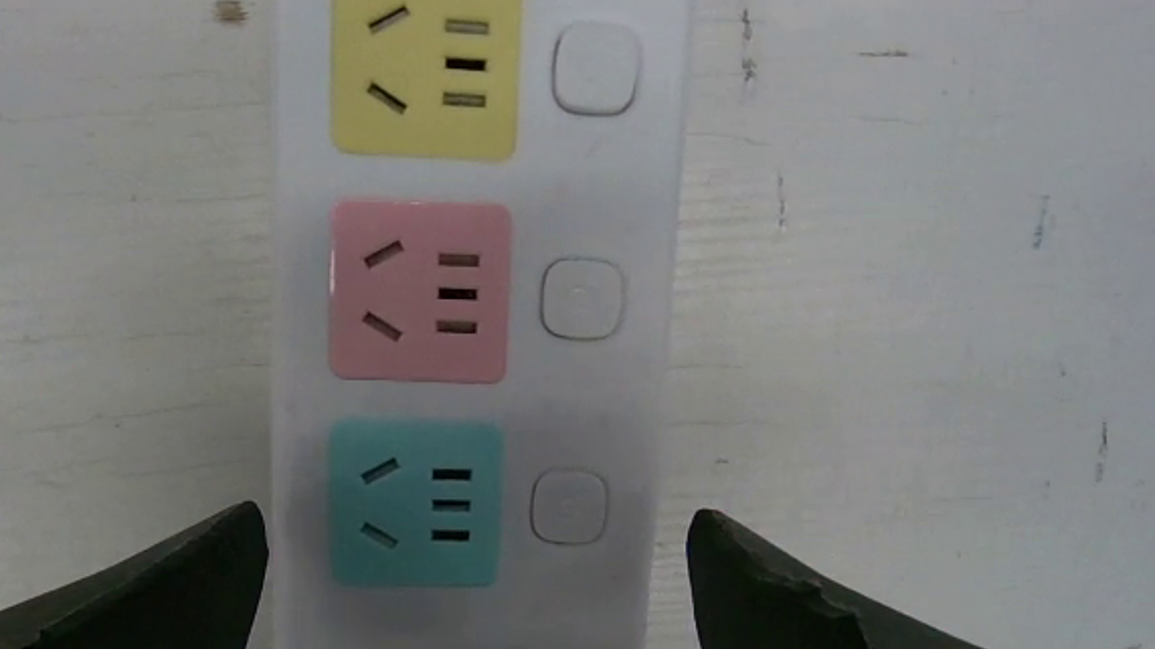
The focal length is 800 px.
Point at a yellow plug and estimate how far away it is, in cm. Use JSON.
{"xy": [423, 29], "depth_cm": 14.3}
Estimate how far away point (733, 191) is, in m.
0.180
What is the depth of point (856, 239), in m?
0.184
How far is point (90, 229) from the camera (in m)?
0.174
